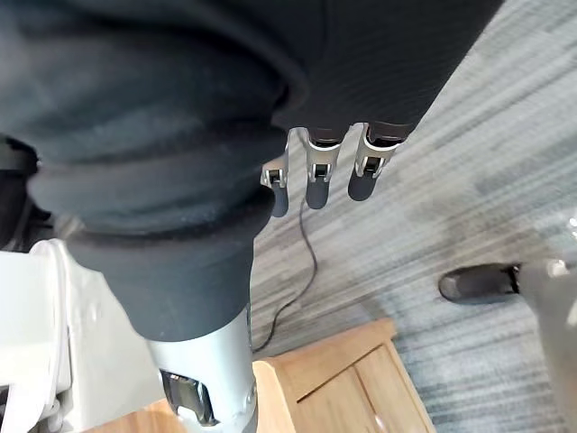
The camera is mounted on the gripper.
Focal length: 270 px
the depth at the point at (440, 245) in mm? 565 millimetres
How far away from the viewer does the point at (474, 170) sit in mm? 552 millimetres
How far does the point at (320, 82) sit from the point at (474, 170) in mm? 624 millimetres
